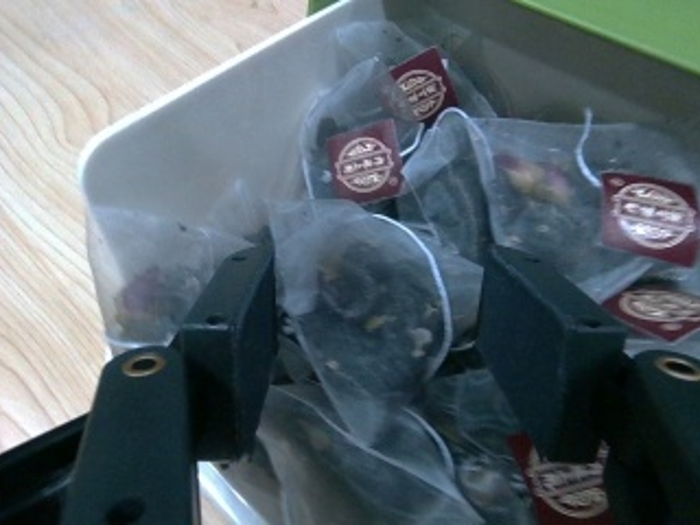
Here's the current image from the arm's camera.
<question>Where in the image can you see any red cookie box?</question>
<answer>This photo doesn't show any red cookie box.</answer>
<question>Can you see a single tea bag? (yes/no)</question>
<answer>yes</answer>
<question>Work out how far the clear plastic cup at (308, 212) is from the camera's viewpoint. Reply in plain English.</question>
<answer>This image doesn't seem to have a clear plastic cup in it.</answer>
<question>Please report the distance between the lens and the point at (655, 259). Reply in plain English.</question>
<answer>The point at (655, 259) is at a depth of 9.8 cm.</answer>
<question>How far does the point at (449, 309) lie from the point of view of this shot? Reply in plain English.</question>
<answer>The point at (449, 309) is at a depth of 8.8 cm.</answer>
